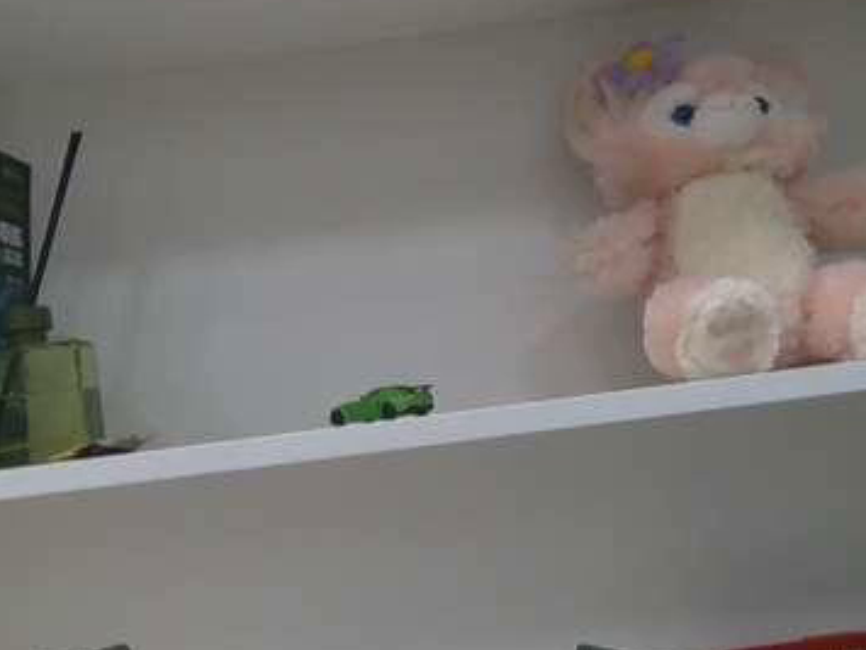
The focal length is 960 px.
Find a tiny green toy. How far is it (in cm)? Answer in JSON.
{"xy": [412, 395], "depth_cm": 67.0}
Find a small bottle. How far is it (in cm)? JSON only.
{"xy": [49, 395], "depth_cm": 69.6}
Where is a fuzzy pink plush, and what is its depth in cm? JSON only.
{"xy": [699, 149], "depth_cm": 69.9}
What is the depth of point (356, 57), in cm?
81.4
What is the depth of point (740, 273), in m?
0.669
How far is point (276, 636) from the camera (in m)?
0.826
